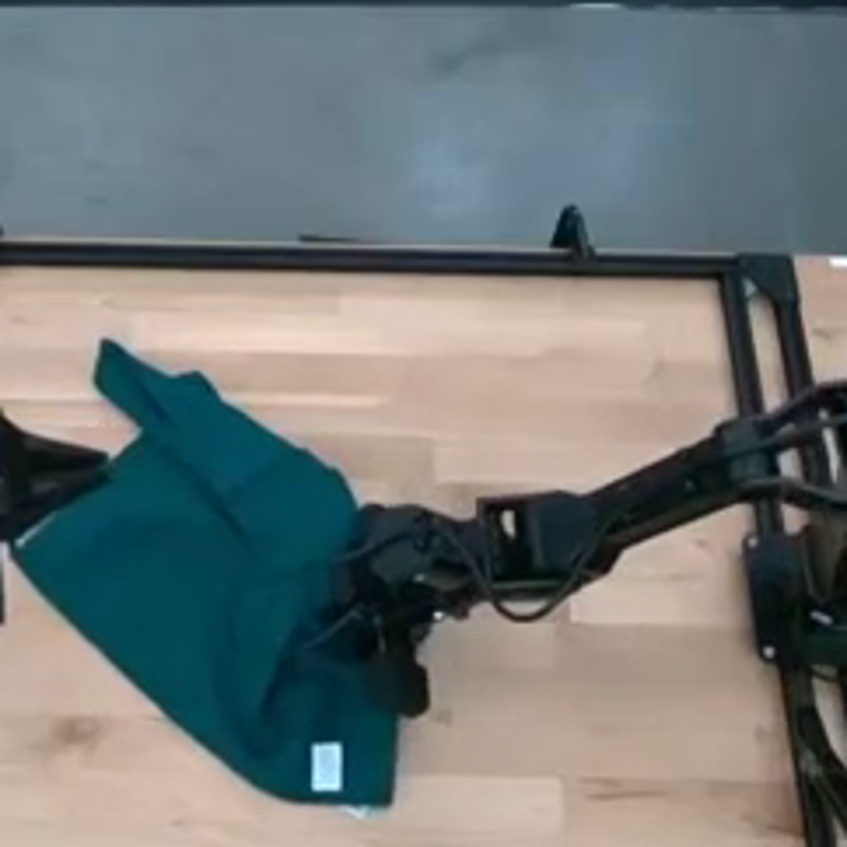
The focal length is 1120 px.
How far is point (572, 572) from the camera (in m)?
0.842
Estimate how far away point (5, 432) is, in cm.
69.9
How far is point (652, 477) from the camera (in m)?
0.774
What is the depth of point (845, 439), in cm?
70.8
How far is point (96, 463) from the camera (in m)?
0.732
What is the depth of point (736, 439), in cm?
71.9
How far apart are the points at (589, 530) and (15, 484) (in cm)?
41.0
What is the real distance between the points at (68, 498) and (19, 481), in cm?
4.2
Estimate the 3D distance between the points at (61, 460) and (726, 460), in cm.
43.0
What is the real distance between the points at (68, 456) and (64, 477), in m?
0.019
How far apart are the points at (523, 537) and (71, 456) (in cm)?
35.5
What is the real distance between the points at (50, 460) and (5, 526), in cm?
5.8
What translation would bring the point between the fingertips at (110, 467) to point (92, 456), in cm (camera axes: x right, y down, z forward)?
-1.0, -0.7, -0.6
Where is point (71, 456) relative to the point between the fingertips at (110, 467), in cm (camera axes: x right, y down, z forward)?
-2.3, -0.7, -0.9
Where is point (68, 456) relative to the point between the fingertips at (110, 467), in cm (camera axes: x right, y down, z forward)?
-2.6, -0.7, -0.9
